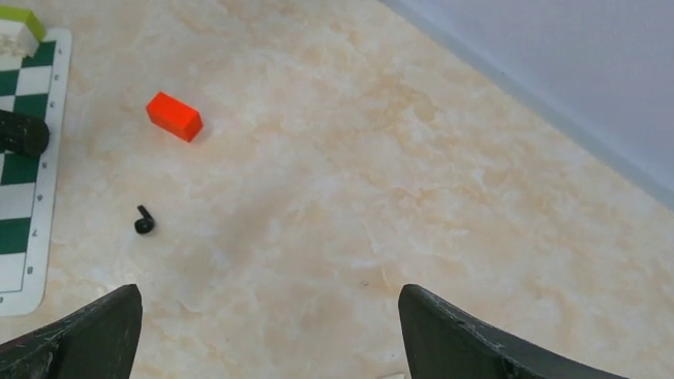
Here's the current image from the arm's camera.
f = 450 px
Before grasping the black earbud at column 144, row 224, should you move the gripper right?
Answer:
nope
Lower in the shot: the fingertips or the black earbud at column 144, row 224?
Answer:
the fingertips
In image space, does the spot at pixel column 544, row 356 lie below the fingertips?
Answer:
yep
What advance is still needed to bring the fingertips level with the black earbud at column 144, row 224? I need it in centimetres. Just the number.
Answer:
19.5
